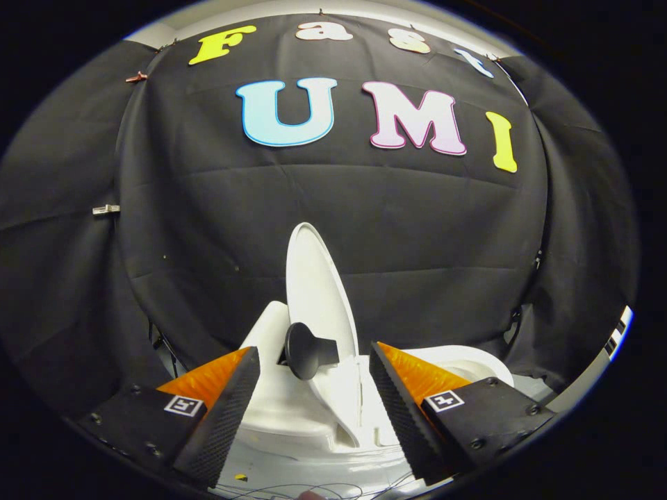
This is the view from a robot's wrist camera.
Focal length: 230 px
The spot at <212, 309> closer than the toilet bowl @ <469, 361>? Reply YES or NO.
Answer: NO
Estimate depth: the spot at <231, 224>.
Answer: 26 inches
I'm trying to tell which is farther from the camera, the spot at <474, 345> or the spot at <224, 260>.
Answer: the spot at <474, 345>
Tell me how far into the scene the spot at <272, 271> sits, measured from the camera.
Answer: 28 inches
Can you tell if the spot at <406, 273> is more than 60 inches away from the camera? Reply YES or NO.
Answer: NO
55 inches — is the spot at <167, 258> closer than that to the camera? Reply YES or NO.
Answer: YES
